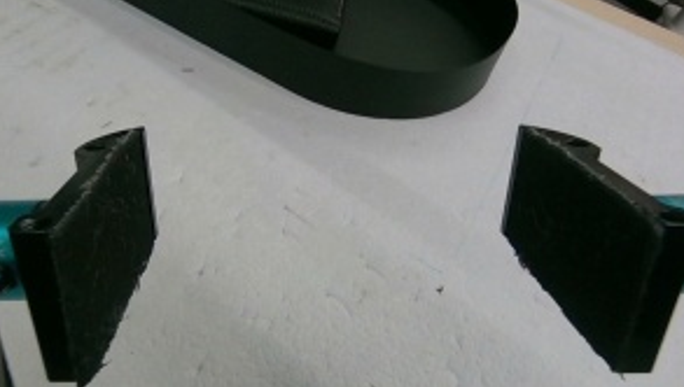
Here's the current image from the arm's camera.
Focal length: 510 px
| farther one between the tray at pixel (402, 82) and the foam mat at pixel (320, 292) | The tray |
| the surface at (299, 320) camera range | 17 cm |
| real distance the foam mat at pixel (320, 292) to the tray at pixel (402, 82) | 10 cm |
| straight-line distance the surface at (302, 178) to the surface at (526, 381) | 11 cm |
